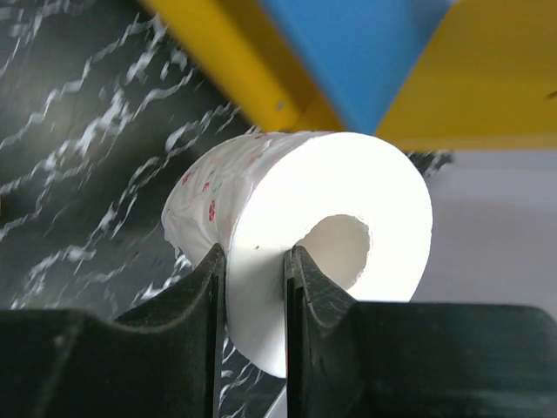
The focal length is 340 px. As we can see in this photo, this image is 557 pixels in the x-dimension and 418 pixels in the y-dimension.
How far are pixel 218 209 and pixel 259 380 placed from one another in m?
0.375

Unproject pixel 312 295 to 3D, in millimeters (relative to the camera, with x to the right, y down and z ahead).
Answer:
(8, 21, 87)

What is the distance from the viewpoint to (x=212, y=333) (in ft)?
0.314

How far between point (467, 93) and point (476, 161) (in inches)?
17.03

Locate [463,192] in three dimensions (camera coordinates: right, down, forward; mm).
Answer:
(333, -36, 614)

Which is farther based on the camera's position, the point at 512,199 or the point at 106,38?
the point at 512,199

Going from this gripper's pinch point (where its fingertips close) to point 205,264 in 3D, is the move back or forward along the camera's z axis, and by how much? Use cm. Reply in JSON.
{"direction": "back", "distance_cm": 3.5}

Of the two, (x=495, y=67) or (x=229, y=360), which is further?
(x=229, y=360)

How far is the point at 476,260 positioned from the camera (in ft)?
1.677

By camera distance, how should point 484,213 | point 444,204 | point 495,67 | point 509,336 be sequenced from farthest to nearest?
point 444,204 → point 484,213 → point 495,67 → point 509,336

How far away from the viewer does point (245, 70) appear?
367 millimetres

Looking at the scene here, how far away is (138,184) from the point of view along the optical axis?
0.327 metres

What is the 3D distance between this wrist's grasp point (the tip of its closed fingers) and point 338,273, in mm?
41

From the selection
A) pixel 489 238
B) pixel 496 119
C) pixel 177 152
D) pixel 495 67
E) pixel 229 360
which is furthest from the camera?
pixel 489 238

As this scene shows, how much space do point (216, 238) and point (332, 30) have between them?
19.7 centimetres

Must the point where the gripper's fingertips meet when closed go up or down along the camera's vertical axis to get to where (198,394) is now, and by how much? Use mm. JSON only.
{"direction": "down", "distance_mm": 26}

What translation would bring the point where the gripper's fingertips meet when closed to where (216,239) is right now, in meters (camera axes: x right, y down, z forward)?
(-0.020, -0.005, 0.002)

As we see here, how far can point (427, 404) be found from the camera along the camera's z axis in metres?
0.029

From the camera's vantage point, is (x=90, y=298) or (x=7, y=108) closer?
(x=7, y=108)

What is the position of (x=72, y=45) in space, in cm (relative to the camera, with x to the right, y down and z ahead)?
(-17.1, -13.8, 28.1)

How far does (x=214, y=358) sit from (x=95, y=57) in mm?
296

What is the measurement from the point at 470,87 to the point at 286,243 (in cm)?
22.3

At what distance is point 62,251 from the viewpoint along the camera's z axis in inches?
11.64

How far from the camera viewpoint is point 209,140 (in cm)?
36.5

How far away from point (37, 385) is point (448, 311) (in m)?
0.040

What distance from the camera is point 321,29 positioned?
25.3 cm

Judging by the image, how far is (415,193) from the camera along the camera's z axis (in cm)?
15.8
